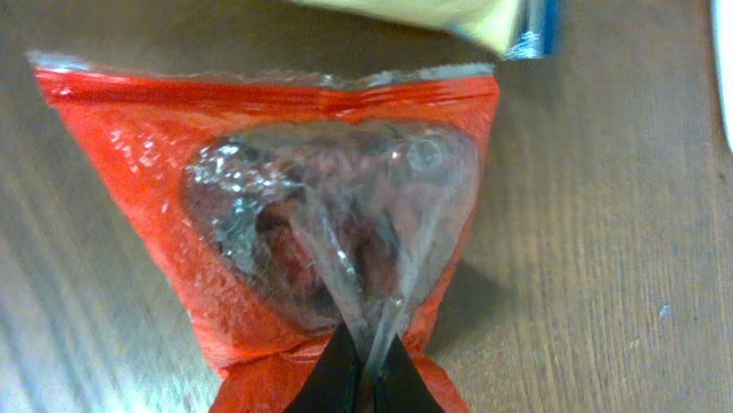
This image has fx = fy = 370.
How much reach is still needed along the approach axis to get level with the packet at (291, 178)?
34 mm
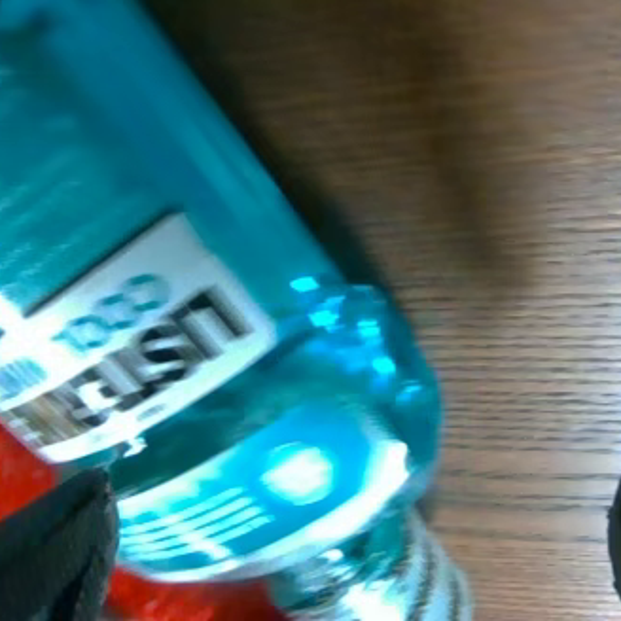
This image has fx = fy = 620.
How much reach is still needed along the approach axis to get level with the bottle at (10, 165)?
13 mm
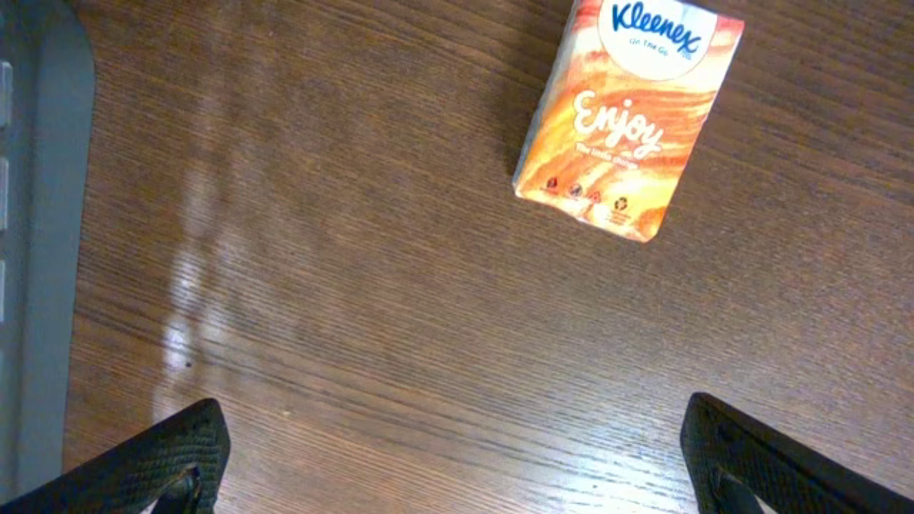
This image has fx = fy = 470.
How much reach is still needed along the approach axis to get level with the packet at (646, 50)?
85 mm
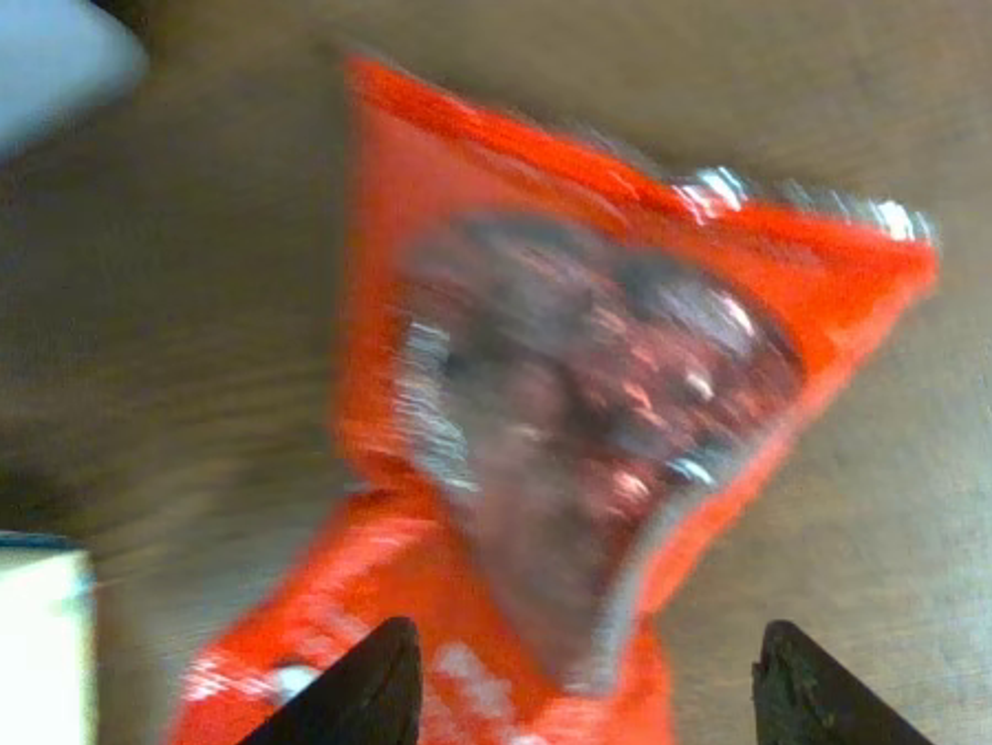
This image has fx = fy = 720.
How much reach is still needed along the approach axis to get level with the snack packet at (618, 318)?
73 mm
